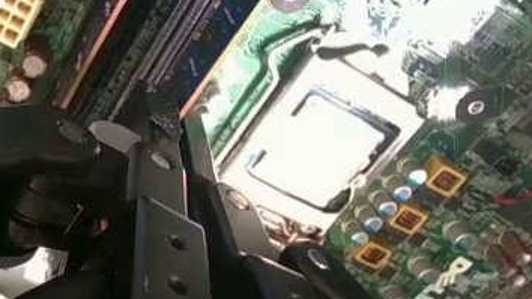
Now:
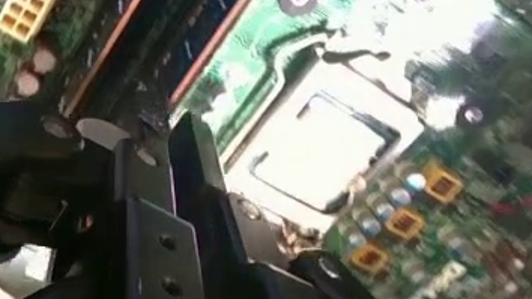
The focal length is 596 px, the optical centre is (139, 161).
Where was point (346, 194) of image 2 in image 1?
[347, 191]
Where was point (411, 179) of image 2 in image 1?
[412, 174]
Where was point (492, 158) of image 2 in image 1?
[495, 150]
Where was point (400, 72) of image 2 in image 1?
[397, 66]
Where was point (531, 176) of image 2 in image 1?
out of view
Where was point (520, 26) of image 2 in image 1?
[521, 16]
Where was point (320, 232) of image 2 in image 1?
[322, 230]
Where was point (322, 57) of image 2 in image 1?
[317, 53]
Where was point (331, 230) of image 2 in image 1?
[333, 228]
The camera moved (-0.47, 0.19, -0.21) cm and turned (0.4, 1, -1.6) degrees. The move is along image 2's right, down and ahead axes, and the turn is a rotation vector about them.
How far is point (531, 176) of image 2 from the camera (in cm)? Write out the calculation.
Same point in image 1: out of view, so can't triangulate
Estimated depth ≈ 20.8 cm
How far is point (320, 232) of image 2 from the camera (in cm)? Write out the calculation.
Same point in image 1: (322, 230)
Lens distortion: small
Corrected for the turn = (322, 230) rotated by (-0.4, -1, 1.6) degrees = (309, 239)
Shift in x = 309 − 320 = -11 px
Pixels from centre = 309 − 139 = 170 px
Depth = (focal length × move right − pixels from centre × move ahead) / shift = (596 × (-0.47) − 170 × (-0.21)) / (-11) = (-280.12 − (-35.7)) / (-11) = -244.42 / (-11) = 22.2 cm
